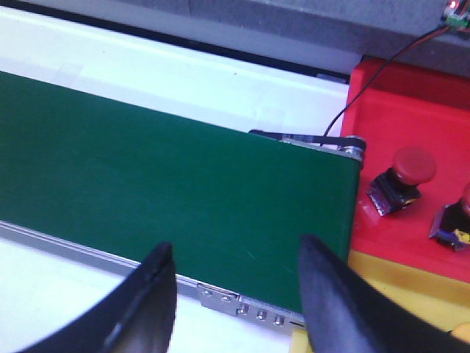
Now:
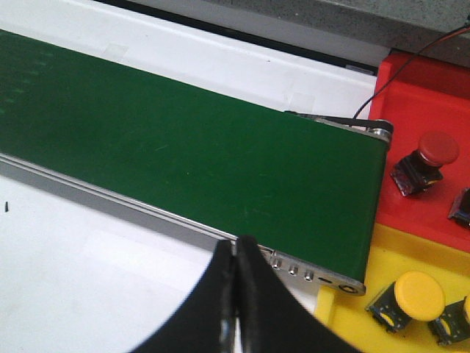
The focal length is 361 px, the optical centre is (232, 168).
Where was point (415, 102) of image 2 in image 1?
[390, 110]
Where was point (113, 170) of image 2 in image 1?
[56, 211]
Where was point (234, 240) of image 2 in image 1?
[195, 284]
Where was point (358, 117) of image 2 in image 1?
[329, 132]
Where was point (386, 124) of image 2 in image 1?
[358, 141]
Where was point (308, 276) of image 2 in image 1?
[278, 321]
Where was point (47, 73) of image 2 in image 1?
out of view
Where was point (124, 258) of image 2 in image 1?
[78, 306]
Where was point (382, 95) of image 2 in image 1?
[355, 105]
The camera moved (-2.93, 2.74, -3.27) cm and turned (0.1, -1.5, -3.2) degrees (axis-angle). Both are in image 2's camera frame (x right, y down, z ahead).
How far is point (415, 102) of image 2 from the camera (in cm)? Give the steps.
Match in image 1: (390, 110)
Lens distortion: small
With the camera's turn undone = (390, 110) rotated by (-0.1, 1.5, 3.2) degrees = (404, 119)
Disparity in y = 119 - 102 = 17 px
Pixels from centre = 119 - 168 = -49 px
Depth = (focal length * move down - pixels from centre * move ahead) / disparity = (361 * 2.74 - (-49) * (-3.27)) / 17 = (989.14 - 160.23) / 17 = 828.91 / 17 = 48.8 cm
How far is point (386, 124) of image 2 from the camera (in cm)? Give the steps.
Match in image 1: (358, 141)
Lens distortion: small
With the camera's turn undone = (358, 141) rotated by (-0.1, 1.5, 3.2) degrees = (370, 149)
Disparity in y = 149 - 124 = 25 px
Pixels from centre = 149 - 168 = -19 px
Depth = (focal length * move down - pixels from centre * move ahead) / disparity = (361 * 2.74 - (-19) * (-3.27)) / 25 = (989.14 - 62.13) / 25 = 927.01 / 25 = 37.1 cm
